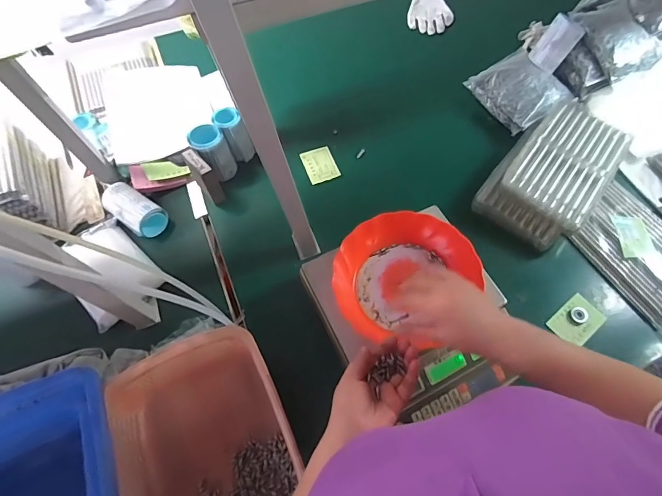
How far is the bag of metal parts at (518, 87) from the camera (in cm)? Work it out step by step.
Edges: (463, 82), (573, 97)
Real span ~ 26.0 cm
Span in pixels = sqrt((573 - 463)**2 + (97 - 82)**2) = 111 px
Focal length ~ 390 px
Depth = focal length * real span / span in pixels = 390 * 26.0 / 111 = 91.4 cm
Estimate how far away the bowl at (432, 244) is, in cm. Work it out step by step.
Edges: (337, 306), (468, 238)
Real span ~ 21.5 cm
Span in pixels = sqrt((468 - 337)**2 + (306 - 238)**2) = 148 px
Depth = focal length * real span / span in pixels = 390 * 21.5 / 148 = 56.7 cm
